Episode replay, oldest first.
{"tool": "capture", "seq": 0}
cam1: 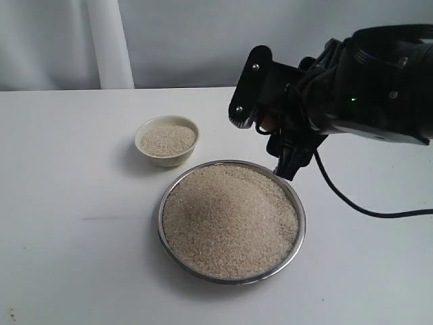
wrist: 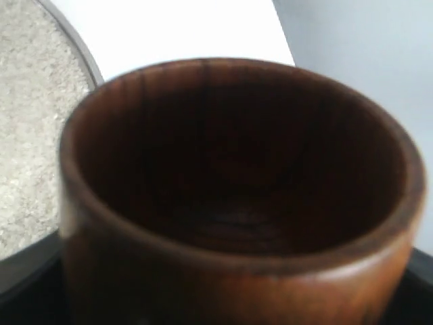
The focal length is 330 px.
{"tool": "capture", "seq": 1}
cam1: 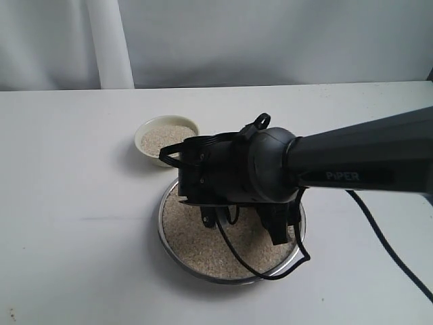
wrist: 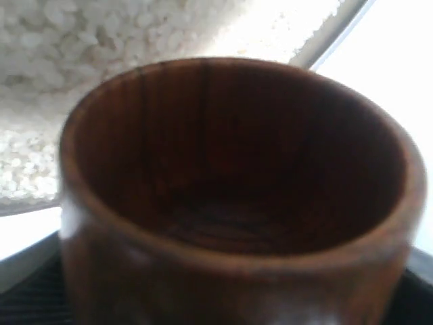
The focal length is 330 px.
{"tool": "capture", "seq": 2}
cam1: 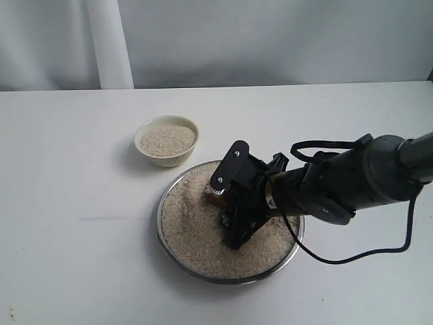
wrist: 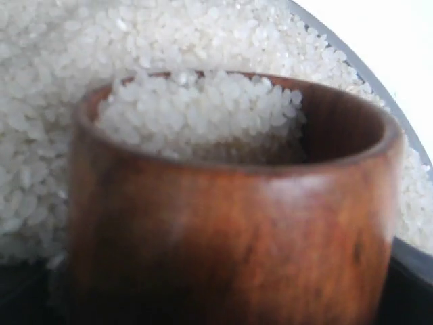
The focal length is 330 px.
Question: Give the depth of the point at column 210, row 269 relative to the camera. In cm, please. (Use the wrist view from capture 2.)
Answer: 5.5cm.

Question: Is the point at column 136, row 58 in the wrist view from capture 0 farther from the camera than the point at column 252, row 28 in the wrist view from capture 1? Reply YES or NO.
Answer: YES.

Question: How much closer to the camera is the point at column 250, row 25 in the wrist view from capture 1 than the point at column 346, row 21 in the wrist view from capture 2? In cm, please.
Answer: 5.7cm.

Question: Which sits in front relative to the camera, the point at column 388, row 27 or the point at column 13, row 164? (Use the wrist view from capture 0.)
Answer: The point at column 13, row 164.

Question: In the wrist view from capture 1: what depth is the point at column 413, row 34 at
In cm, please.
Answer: 28.2cm.

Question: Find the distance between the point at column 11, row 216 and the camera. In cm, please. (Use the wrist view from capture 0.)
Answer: 22.6cm.

